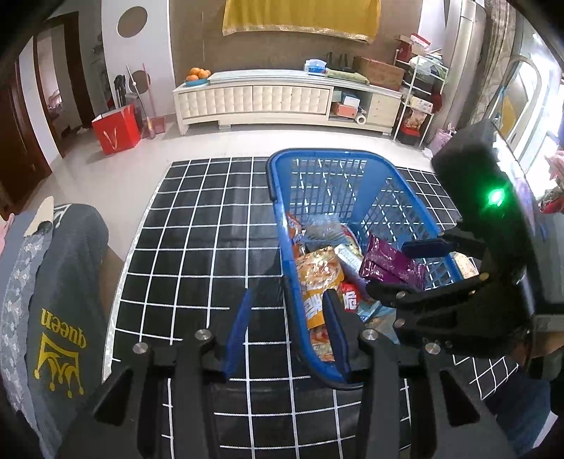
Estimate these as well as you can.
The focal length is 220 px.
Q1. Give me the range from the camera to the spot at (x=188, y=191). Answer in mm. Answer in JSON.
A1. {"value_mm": 396}

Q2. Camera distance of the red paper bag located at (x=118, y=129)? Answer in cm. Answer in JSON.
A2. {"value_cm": 116.0}

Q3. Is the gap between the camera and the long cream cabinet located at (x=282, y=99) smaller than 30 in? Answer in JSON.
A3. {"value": false}

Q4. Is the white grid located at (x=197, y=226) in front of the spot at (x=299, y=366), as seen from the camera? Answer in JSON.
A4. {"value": false}

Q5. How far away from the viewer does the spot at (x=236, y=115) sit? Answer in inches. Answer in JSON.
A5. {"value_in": 54.3}

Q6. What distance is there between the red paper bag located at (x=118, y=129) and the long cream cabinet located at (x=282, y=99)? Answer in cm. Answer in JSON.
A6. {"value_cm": 131.2}

